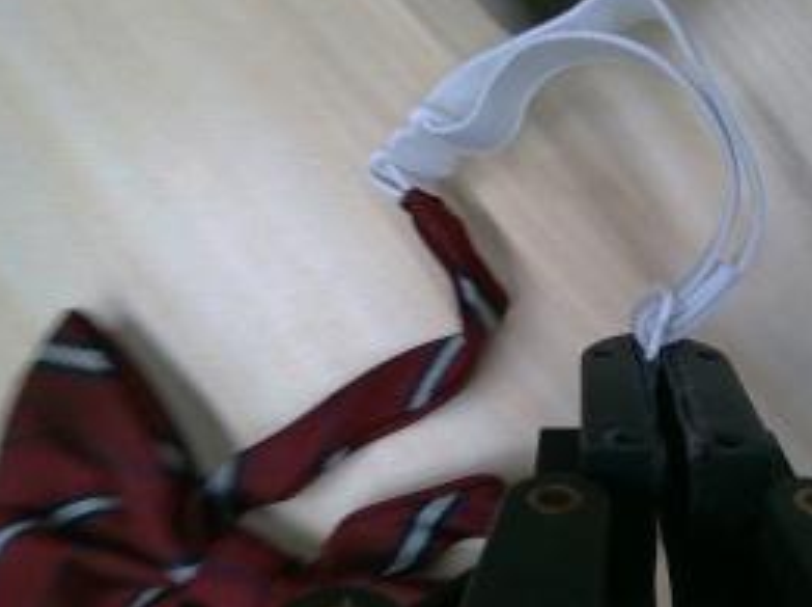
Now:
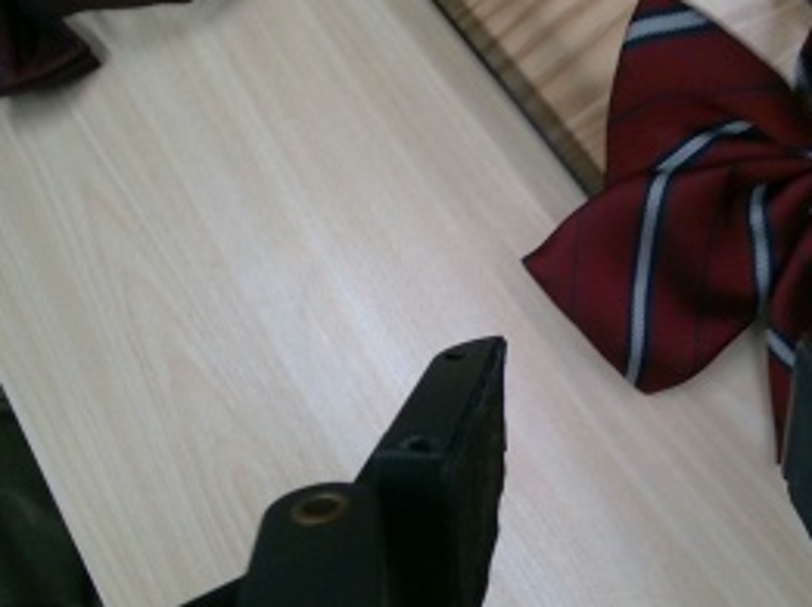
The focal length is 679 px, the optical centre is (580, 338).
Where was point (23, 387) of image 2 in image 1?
out of view
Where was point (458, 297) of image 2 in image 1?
[263, 135]
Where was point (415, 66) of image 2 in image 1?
out of view
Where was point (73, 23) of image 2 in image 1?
out of view
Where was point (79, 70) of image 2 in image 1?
out of view
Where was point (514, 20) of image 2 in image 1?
out of view
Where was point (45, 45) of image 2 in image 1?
out of view
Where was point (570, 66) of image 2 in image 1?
out of view
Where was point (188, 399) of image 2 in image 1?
out of view
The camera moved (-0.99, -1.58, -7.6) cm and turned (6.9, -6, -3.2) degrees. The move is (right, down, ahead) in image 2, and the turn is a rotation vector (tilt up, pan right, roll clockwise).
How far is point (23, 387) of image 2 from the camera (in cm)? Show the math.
In image 1: out of view, so can't triangulate
Depth by eye ≈ 26.4 cm
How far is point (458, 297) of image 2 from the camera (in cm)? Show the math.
In image 1: (263, 135)
Lens distortion: small
Without the rotation = (263, 135) rotated by (-6.9, 6, 3.2) degrees = (362, 214)
Parallax in x = 362 − 458 = -96 px
Pixels from centre = 362 − 580 = -218 px
Depth = (focal length × move right − pixels from centre × move ahead) ÷ parallax = (679 × (-0.99) − (-218) × (-7.6)) ÷ (-96) = (-672.21 − 1656.8) ÷ (-96) = -2329.01 ÷ (-96) = 24.3 cm
